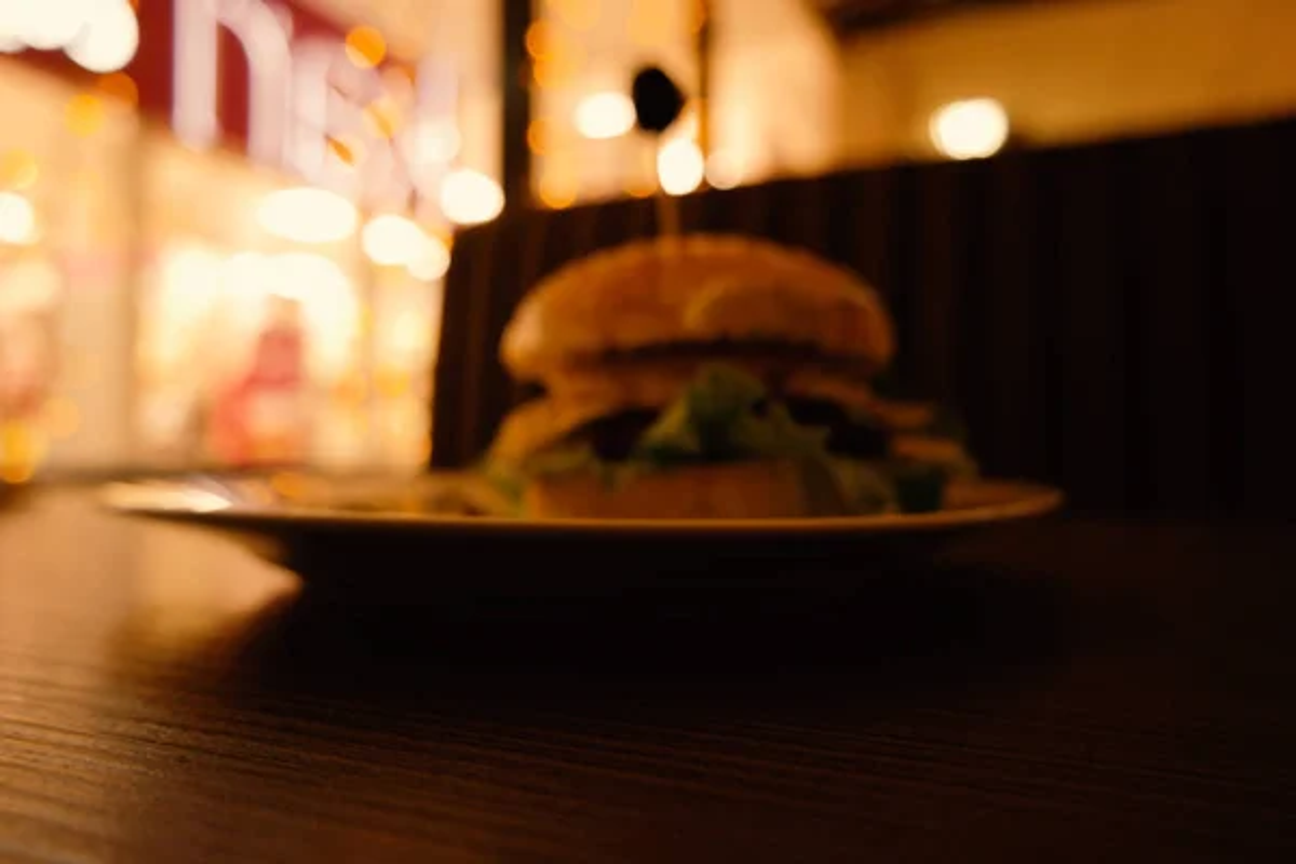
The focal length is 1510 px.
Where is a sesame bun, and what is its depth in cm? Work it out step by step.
Location: (696, 305)
Edge pixels: (515, 314), (878, 301)
Apparent size = √((878 − 515)² + (314 − 301)²) = 363 px
Actual size ≈ 11.4 cm
Distance from the camera = focal length × actual size ÷ apparent size = 1510 × 11.4 ÷ 363 = 47.4 cm
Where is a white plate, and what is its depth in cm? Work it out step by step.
Location: (413, 513)
Edge pixels: (102, 500), (1055, 506)
Apparent size = √((1055 − 102)² + (506 − 500)²) = 953 px
Actual size ≈ 23.4 cm
Distance from the camera = focal length × actual size ÷ apparent size = 1510 × 23.4 ÷ 953 = 37.1 cm
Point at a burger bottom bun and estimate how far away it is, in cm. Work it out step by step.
Location: (677, 493)
Edge pixels: (523, 497), (806, 489)
Apparent size = √((806 − 523)² + (497 − 489)²) = 283 px
Actual size ≈ 7.5 cm
Distance from the camera = focal length × actual size ÷ apparent size = 1510 × 7.5 ÷ 283 = 40.0 cm
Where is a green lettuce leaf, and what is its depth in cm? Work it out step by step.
Location: (726, 424)
Edge pixels: (653, 424), (826, 433)
Apparent size = √((826 − 653)² + (433 − 424)²) = 173 px
Actual size ≈ 4.6 cm
Distance from the camera = focal length × actual size ÷ apparent size = 1510 × 4.6 ÷ 173 = 40.2 cm
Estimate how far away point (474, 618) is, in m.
0.31
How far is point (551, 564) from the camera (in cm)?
28.9
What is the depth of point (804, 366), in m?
0.48
